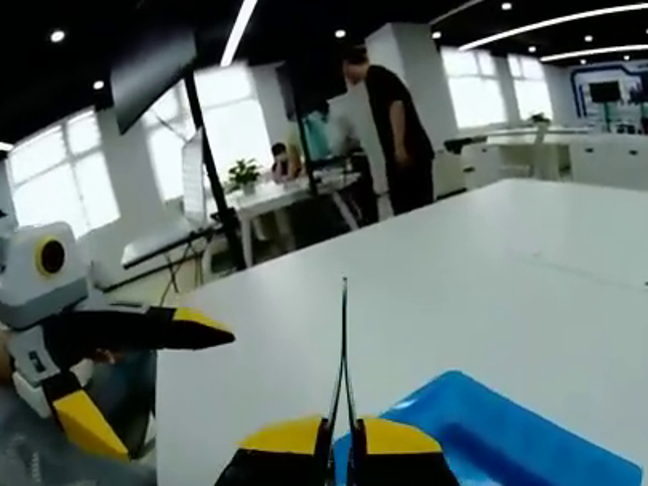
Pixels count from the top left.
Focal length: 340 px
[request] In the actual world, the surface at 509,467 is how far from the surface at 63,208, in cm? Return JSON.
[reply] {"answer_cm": 458.7}
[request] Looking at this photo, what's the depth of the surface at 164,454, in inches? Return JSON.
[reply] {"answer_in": 10.1}
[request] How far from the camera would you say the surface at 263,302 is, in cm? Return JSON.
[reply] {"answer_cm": 56.4}
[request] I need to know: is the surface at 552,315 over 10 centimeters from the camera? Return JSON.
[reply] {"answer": true}
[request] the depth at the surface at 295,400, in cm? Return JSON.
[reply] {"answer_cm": 31.1}
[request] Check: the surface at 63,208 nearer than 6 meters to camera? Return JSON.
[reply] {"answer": true}
